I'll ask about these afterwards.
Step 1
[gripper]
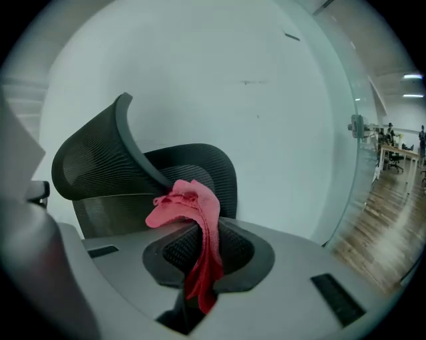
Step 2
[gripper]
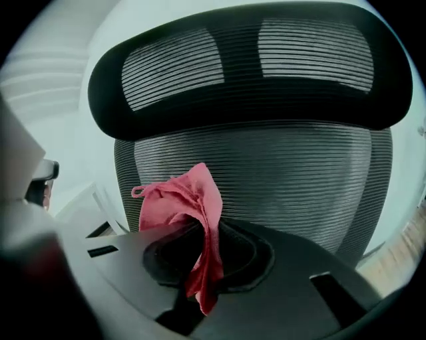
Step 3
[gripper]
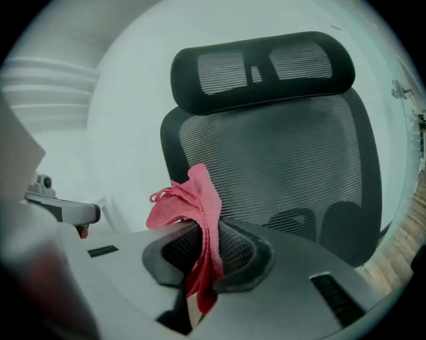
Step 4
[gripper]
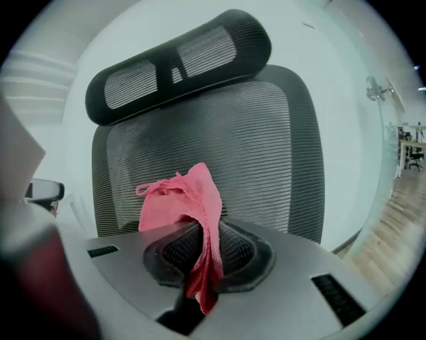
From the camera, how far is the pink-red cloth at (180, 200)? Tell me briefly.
Close to 0.107 metres.
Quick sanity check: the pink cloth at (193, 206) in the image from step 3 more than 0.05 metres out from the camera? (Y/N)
Y
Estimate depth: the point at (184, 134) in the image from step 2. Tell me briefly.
The depth is 0.129 metres.
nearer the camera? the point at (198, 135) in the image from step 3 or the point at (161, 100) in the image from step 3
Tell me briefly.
I'd say the point at (198, 135) in the image from step 3.
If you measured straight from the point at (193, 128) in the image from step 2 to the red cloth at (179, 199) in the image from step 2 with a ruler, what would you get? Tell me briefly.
About 0.088 metres, straight-line.
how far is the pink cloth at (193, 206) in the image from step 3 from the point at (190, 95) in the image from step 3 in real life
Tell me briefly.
Somewhere around 0.167 metres.
